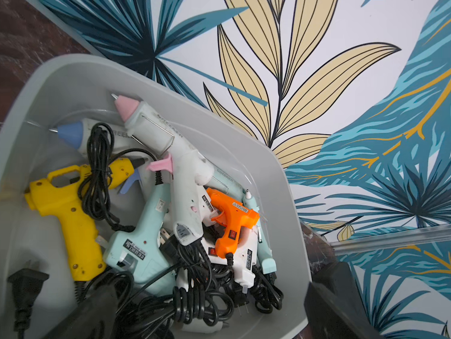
**distance from fingertips to the yellow glue gun at 56,201 in centimeters?**
Roughly 19.2 cm

**How far does the hand need to go straight ahead to be even with the orange gun at 236,216 in centimeters?**
Roughly 19.8 cm

**The pink nozzle at 126,105: how far in front of the fingers, along the direction the hand points in centimeters?**
Roughly 19.6 cm

**Looking at the image, how far left or right of the fingertips is the orange gun at 236,216 in centimeters?**
Right 4.1 cm

**Does the pink nozzle at 126,105 appear on the left or right relative to the tool tip?**
Left

